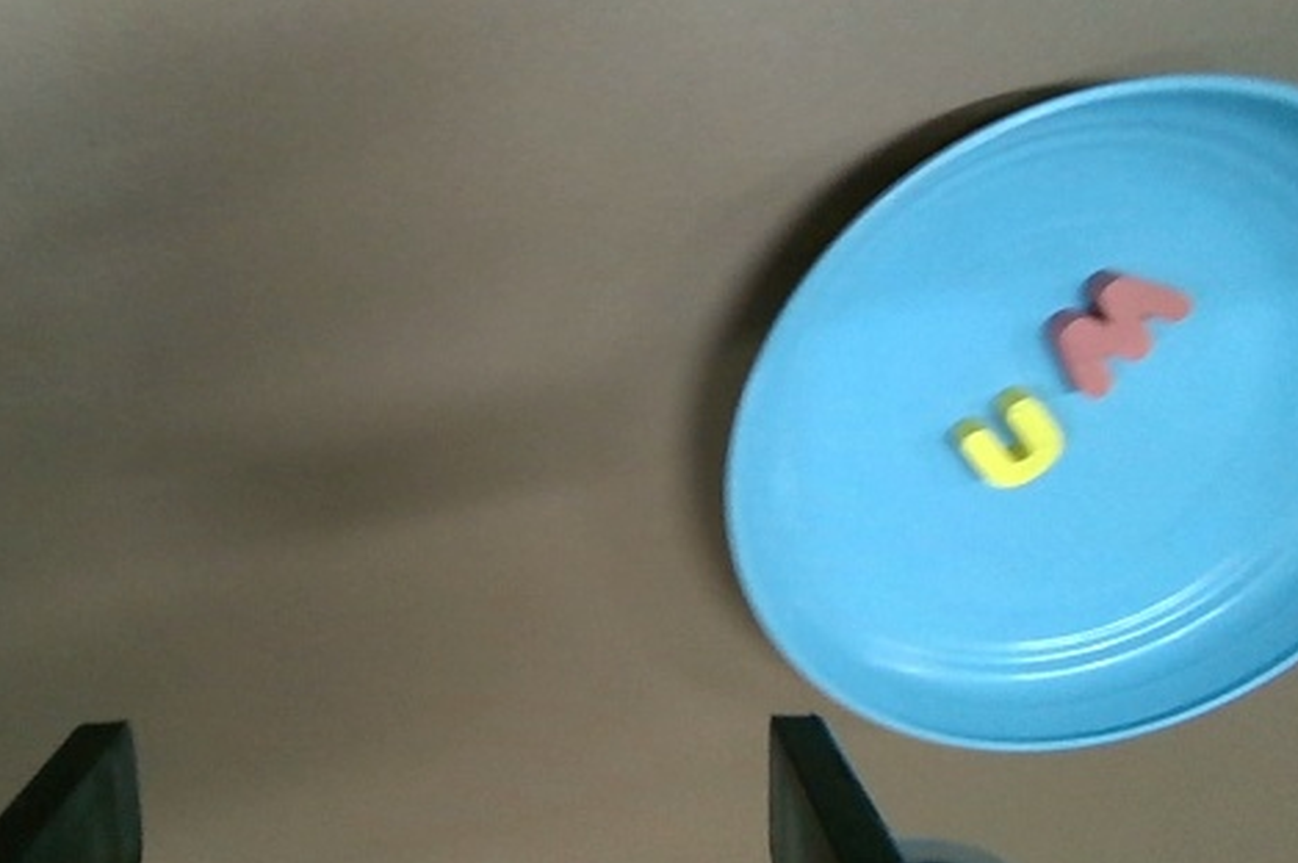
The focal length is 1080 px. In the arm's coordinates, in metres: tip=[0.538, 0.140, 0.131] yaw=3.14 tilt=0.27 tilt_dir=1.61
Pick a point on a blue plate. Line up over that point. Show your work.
Blue plate: pixel (1213, 526)
Spot straight below the gripper: (474, 374)
Offset right in the picture ≈ 0.215 m
Offset up in the picture ≈ -0.052 m
Picture right, in the arm's axes = (cos(yaw), sin(yaw)) = (cos(3.14), sin(3.14)) = (-1.000, 0.002)
Picture up, in the arm's axes = (-sin(yaw), cos(yaw)) = (-0.002, -1.000)
Move = offset right · picture right + offset up · picture up = 0.215 · (-1.000, 0.002) + (-0.052) · (-0.002, -1.000) = (-0.215, 0.052) m
Target = tip + move = (0.538, 0.140) + (-0.215, 0.052) = (0.323, 0.192) m
Length of the move = √((-0.215)² + 0.052²) = 0.221 m
Lined up to begin with (within 0.02 m)? 0.221 ≥ 0.02, so no
